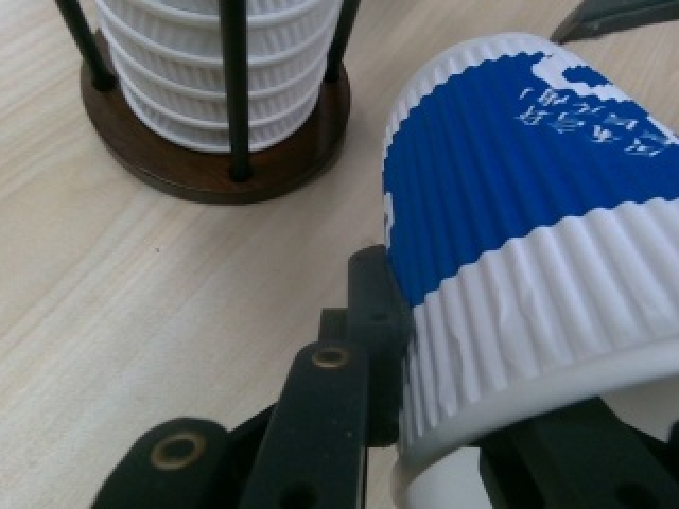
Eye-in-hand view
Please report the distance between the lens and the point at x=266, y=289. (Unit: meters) Around 0.175 meters
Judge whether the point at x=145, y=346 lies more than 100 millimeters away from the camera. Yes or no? Yes
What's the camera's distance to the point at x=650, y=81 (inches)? Around 10.4 inches
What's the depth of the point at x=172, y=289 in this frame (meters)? Around 0.169 meters
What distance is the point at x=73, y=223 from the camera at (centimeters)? Around 17.1 centimeters
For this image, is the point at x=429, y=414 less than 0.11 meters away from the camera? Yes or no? Yes
